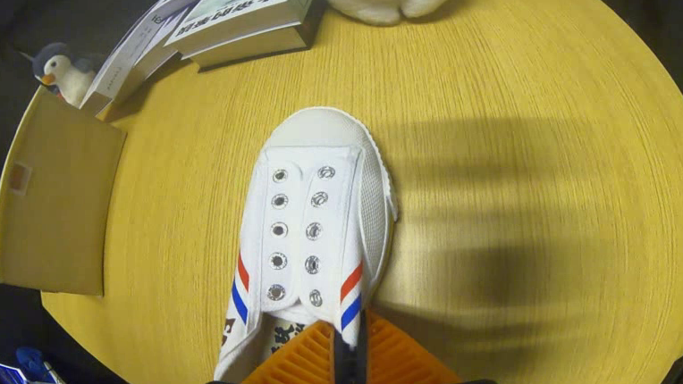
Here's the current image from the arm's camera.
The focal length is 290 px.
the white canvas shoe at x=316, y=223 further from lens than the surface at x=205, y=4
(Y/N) N.
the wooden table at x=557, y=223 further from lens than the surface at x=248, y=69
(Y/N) N.
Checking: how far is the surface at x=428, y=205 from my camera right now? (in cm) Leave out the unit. 18.3
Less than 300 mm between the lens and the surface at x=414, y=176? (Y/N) Y.
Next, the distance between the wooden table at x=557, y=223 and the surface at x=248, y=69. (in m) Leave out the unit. 0.330
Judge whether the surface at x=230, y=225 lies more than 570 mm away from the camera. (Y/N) N.
